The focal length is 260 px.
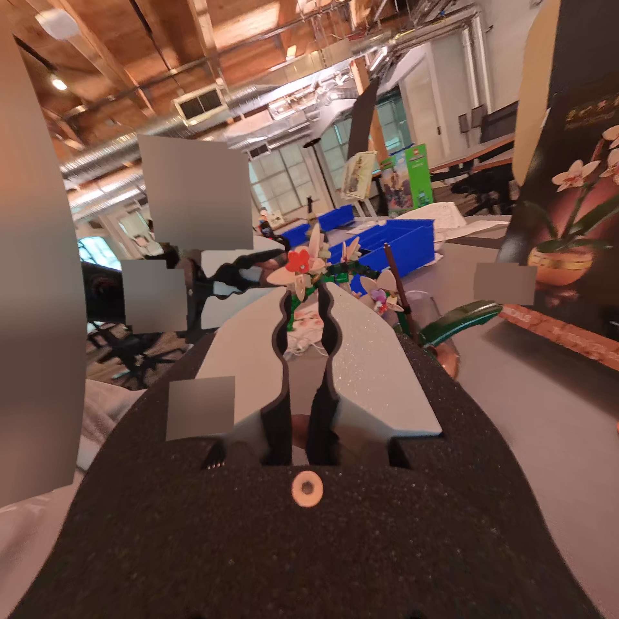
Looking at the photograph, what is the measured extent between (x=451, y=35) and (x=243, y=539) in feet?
22.799

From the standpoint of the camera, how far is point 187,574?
39 millimetres

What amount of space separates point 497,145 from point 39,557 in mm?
3002

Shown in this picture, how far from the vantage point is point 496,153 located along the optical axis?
216.9 centimetres

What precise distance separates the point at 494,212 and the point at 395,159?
2.097 m

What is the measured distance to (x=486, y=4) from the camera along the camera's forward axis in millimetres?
4055

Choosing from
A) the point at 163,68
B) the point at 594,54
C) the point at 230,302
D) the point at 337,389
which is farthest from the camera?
the point at 163,68

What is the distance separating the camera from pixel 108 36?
2.991m

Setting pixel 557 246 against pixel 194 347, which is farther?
pixel 557 246

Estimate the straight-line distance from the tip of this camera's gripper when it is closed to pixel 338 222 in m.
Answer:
1.780

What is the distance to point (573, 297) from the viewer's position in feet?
0.865

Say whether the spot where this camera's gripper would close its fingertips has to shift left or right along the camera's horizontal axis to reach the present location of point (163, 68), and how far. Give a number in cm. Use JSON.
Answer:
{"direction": "left", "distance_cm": 208.1}

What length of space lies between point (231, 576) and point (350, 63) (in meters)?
6.343

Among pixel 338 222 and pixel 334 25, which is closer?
pixel 338 222

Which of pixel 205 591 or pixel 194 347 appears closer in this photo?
pixel 205 591

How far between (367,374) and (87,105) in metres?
5.202

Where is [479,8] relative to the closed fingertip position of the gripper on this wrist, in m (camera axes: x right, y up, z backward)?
(2.653, 4.673, -3.899)

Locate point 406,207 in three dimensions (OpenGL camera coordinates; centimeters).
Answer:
(39.9, 41.9, -106.7)

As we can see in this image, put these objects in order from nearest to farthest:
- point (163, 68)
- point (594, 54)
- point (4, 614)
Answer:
point (4, 614), point (594, 54), point (163, 68)

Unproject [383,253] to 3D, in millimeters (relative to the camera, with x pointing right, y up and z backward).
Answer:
(173, 132, -611)

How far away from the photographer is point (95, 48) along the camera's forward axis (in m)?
2.727

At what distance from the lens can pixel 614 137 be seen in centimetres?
23.9

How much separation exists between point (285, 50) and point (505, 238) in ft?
18.121

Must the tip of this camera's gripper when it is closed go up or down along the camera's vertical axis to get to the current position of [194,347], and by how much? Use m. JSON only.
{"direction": "down", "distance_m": 0.023}

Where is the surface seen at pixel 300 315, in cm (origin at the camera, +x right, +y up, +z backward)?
(-2.5, -1.5, -69.7)

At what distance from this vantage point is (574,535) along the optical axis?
7.07 inches

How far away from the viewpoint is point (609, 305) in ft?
0.774
